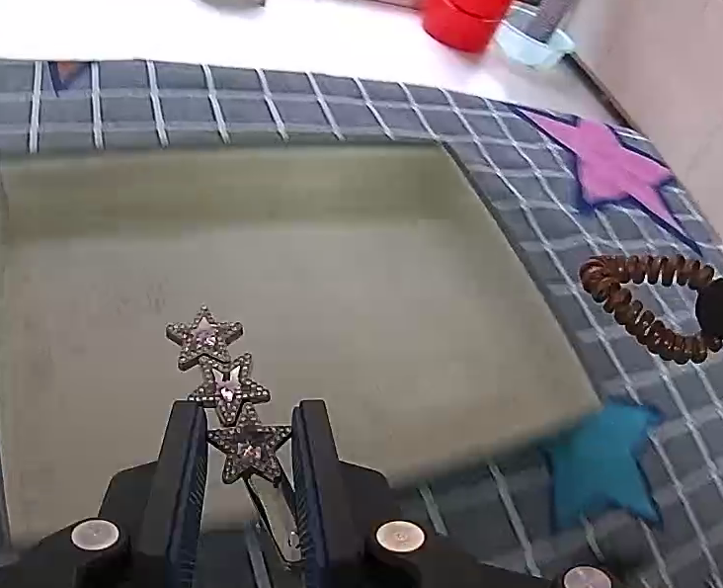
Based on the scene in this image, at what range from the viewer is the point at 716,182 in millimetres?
1561

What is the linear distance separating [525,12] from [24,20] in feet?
5.694

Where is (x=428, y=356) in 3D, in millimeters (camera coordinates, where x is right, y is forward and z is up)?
(36, 328, -34)

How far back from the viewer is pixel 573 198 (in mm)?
488

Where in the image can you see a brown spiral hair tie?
[643, 304]

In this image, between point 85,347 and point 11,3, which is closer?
point 85,347

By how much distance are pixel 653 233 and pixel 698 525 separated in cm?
27.1

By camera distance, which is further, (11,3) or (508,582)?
(11,3)

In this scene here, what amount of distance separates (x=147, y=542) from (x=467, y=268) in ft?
1.082

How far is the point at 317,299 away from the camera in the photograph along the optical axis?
0.327 m

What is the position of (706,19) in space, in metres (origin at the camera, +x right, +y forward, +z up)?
(1.103, 1.521, 0.800)

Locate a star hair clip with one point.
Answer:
(230, 392)

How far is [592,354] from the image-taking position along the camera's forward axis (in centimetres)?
37.9

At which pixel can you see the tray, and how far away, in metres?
(441,297), 0.361 metres

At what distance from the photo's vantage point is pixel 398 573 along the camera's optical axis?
7.3 centimetres

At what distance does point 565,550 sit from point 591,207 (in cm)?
30.3

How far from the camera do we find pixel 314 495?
0.089 m

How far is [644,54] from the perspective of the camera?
1.784 meters

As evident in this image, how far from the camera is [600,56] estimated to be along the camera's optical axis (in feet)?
6.491
